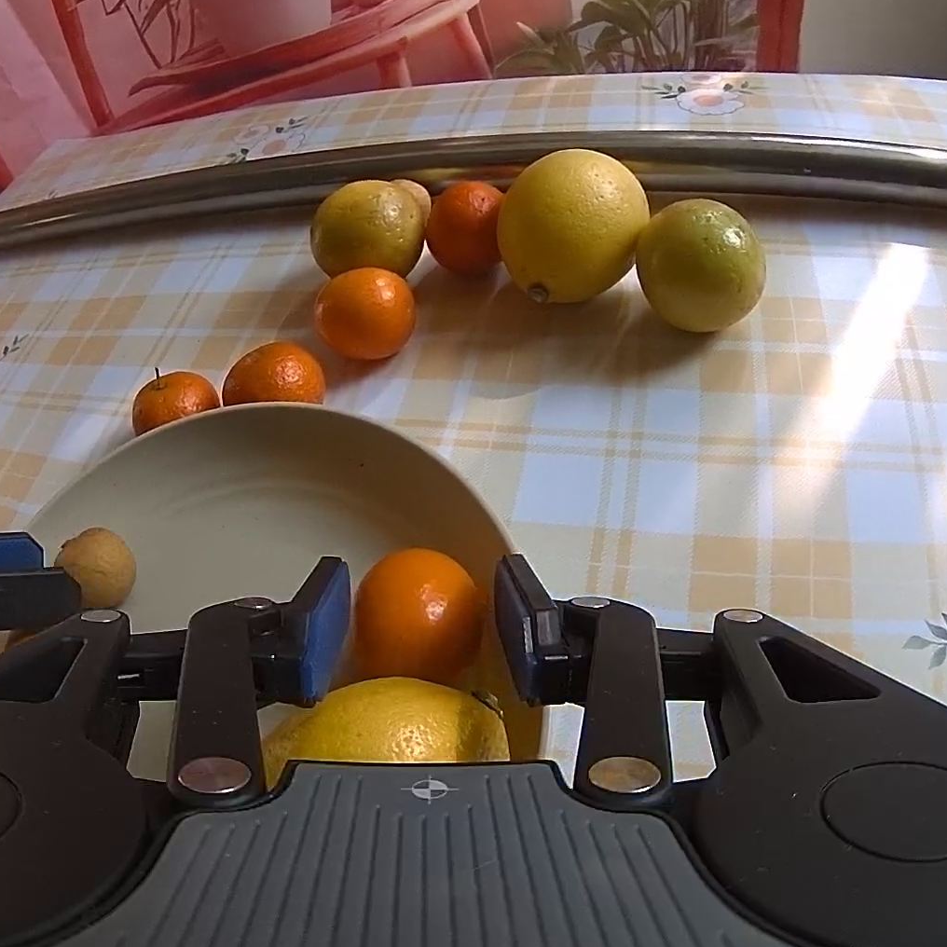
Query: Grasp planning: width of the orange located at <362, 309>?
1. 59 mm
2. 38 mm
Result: 2
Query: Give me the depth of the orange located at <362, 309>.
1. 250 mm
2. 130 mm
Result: 1
